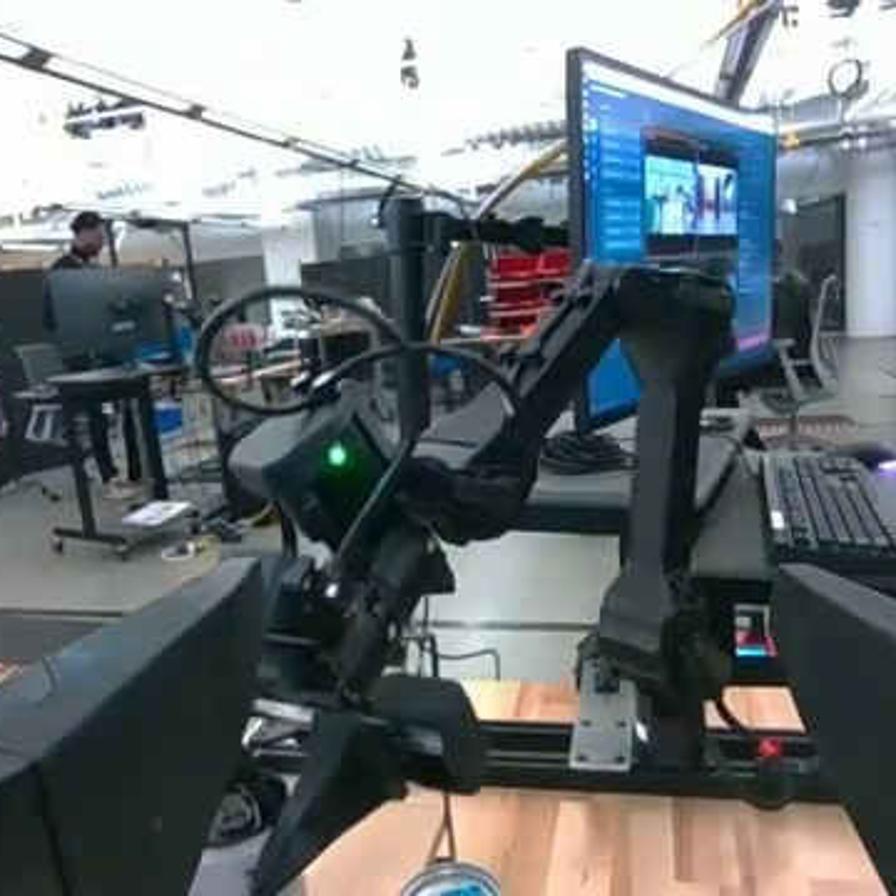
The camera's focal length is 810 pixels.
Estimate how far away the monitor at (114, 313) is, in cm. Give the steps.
Physical span ≈ 55.0 cm
Edges: (53, 313), (170, 313)
Span in pixels = 170 - 53 = 117 px
Depth = focal length * physical span / span in pixels = 810 * 55.0 / 117 = 380.8 cm
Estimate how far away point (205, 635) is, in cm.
8.6
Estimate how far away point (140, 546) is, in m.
4.24
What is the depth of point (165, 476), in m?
4.73
